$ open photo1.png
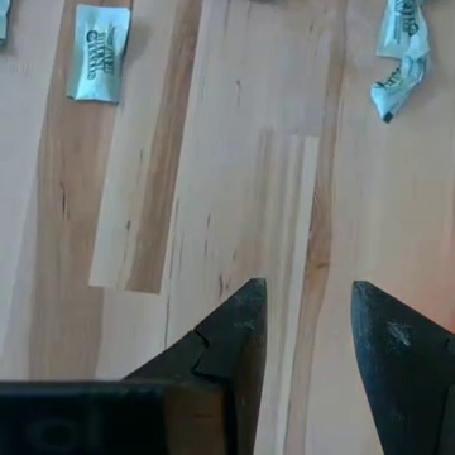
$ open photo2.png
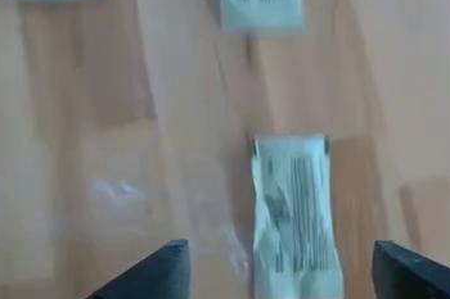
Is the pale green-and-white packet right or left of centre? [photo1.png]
left

